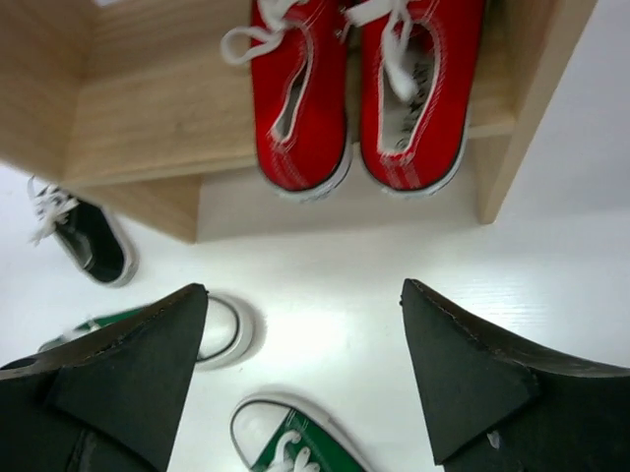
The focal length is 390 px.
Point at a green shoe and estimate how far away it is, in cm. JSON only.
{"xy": [281, 433], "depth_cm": 39.8}
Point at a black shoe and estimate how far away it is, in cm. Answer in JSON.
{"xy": [91, 235], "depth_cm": 52.4}
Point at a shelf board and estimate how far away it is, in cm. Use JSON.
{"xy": [164, 108], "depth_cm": 33.1}
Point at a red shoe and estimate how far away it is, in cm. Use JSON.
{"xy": [298, 51], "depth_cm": 24.5}
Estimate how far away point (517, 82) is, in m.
0.236
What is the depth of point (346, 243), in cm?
47.8
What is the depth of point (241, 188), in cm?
54.1
